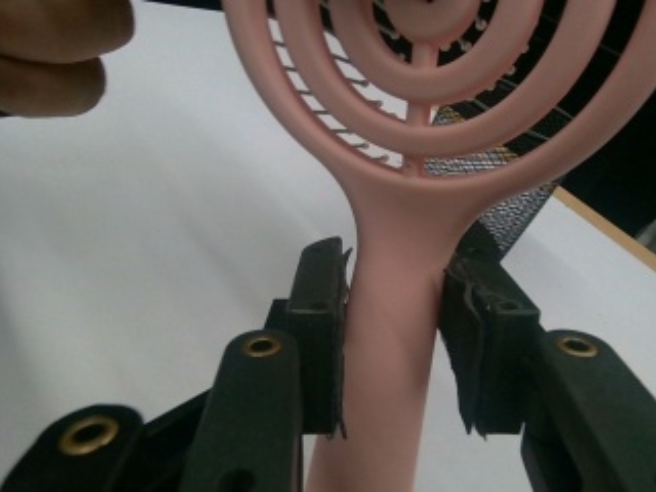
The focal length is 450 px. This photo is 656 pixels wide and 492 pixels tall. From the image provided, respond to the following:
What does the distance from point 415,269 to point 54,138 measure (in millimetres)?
242

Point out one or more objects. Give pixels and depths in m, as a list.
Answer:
- handle (398, 308): 0.086 m

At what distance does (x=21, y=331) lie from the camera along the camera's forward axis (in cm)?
16.3

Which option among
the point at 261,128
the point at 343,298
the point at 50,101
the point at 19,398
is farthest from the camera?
the point at 261,128

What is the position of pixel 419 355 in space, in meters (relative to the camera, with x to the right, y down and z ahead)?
(0.018, 0.021, 0.086)

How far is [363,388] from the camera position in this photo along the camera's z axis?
8.5 cm

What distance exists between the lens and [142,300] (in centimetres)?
18.8

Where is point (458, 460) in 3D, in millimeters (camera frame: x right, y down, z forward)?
(52, 86, 175)

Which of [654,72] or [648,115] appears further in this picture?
[648,115]

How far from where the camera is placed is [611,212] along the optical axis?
1.51m

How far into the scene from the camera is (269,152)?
1.018 feet

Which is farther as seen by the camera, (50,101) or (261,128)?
(261,128)

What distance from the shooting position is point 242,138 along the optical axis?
1.025 feet

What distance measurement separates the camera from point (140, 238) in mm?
214

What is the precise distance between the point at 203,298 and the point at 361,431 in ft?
0.42

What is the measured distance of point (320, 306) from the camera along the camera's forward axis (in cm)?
7.4

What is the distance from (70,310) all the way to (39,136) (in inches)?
4.88

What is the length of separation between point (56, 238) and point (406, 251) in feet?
0.58
